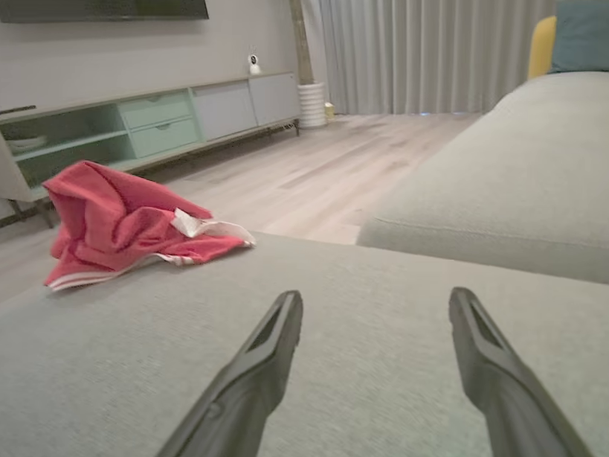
Tell me the distance from the viewpoint to point (488, 141). Round it. Say it as you would aloud.
Seventy-four centimetres.

From point (488, 141), how far is point (515, 188)? Round it. Say it as you would aloud.
Twenty-nine centimetres.

Point (50, 388) or point (219, 54): which one is farther away from the camera?
Point (219, 54).

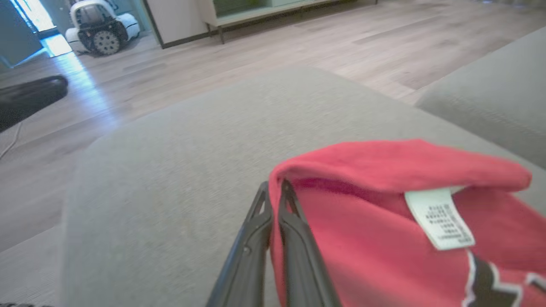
Tell me the distance from the viewpoint to point (193, 205). Round it. Say it as you would aloud.
Twenty-one centimetres.

From point (97, 64), how far is point (423, 37)? Round it. Say it as you would aloud.
Two hundred seventy-six centimetres.

Point (231, 55) or point (251, 71): which one is farther away from the camera?
Point (231, 55).

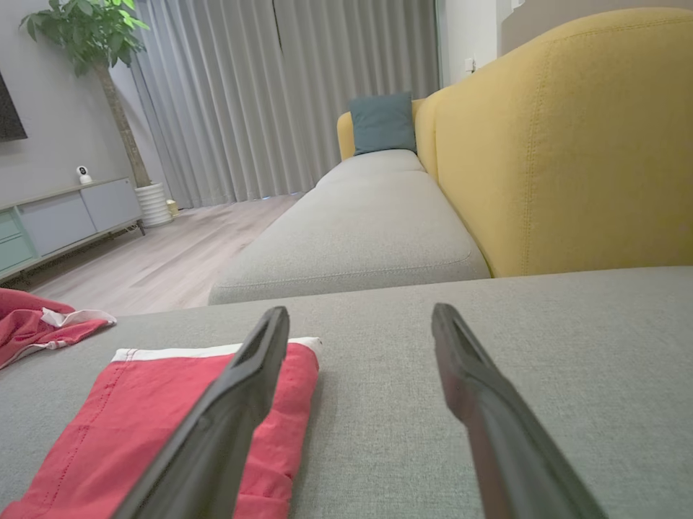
Tell me the distance from the viewpoint to point (182, 301). Round it. Say it as you would aloud.
One hundred fifty-five centimetres.

From point (182, 301), how far is point (471, 405)? Round it. Say it as you would aloud.
One hundred sixty-five centimetres.

Point (143, 228) or point (337, 278): which one is farther away from the camera?
Point (143, 228).

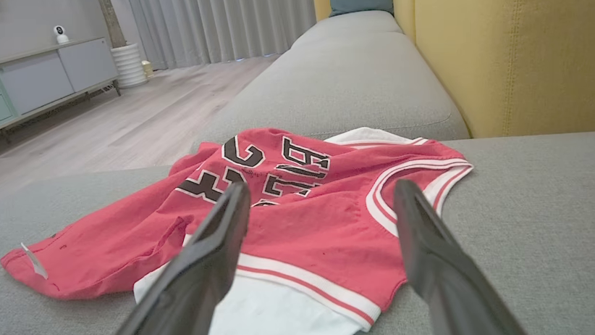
Tell me the distance from the viewpoint to point (320, 199). Round it. Say it as you would aloud.
Thirty-two centimetres.

From point (322, 185), how far is point (588, 307)? Round it. Say it as you would aloud.
Twenty-two centimetres.

Point (471, 120) or point (240, 155): which one is farther away from the camera?
Point (471, 120).

